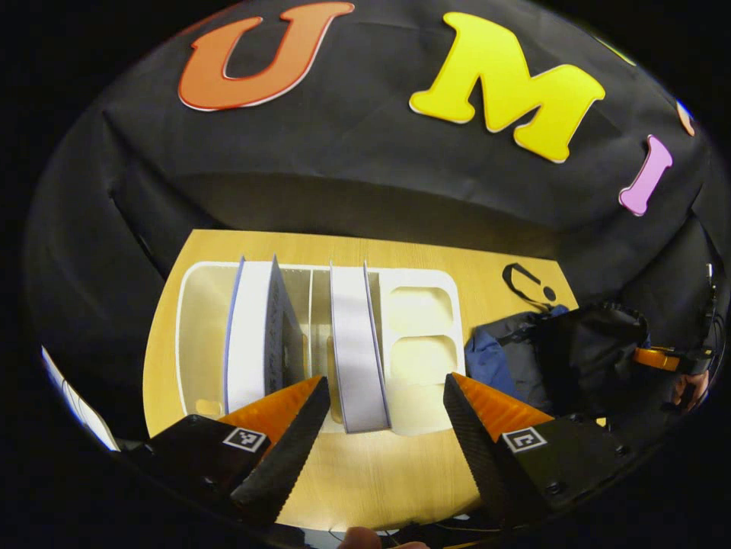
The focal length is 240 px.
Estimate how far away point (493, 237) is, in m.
0.595
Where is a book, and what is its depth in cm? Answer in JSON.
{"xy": [349, 361], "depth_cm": 17.9}
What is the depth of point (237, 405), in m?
0.120
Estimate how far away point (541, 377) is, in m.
0.451
